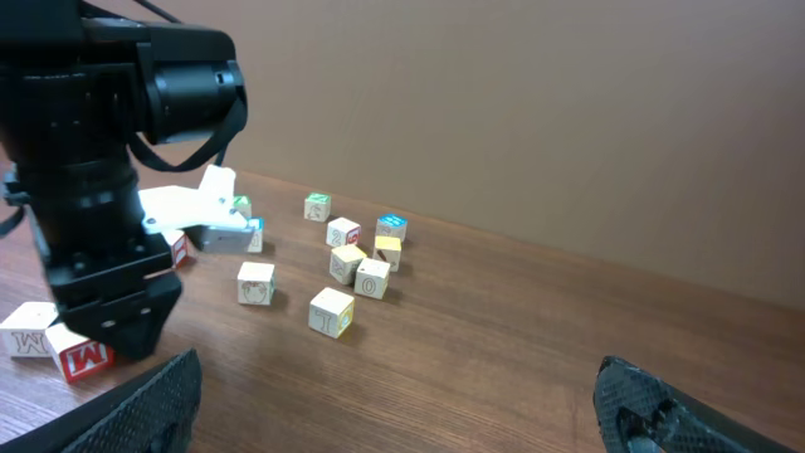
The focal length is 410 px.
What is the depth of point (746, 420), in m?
0.346
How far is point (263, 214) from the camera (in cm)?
56.4
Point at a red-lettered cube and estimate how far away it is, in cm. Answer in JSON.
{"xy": [82, 356], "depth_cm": 28.5}
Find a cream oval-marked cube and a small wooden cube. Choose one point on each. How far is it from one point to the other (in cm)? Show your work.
Cream oval-marked cube: pixel (372, 269), depth ~ 42.3 cm
Small wooden cube: pixel (328, 320), depth ~ 35.9 cm
Offset across the image ~ 5.1 cm
Depth offset = 42.3 - 35.9 = 6.4 cm
Distance = sqrt(offset across the image**2 + depth offset**2) = sqrt(5.1**2 + 6.4**2) = 8.2 cm
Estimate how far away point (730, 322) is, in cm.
48.5
